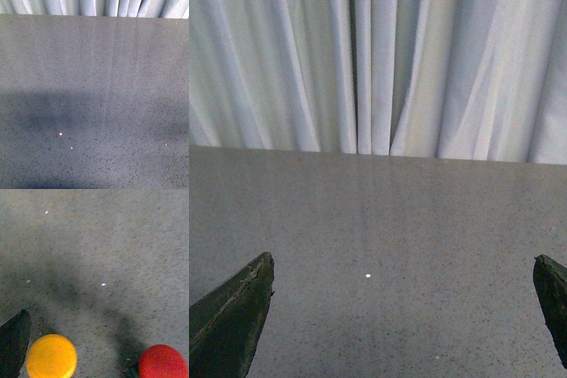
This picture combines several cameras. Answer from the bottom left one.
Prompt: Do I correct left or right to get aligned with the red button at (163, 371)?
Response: Going by the photo, right.

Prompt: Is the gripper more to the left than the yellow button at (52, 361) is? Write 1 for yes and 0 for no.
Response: 0

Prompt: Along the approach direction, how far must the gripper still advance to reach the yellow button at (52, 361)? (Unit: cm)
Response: I'd say 2.7 centimetres.

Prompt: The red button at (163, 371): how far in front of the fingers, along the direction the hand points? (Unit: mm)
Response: 25 millimetres forward.

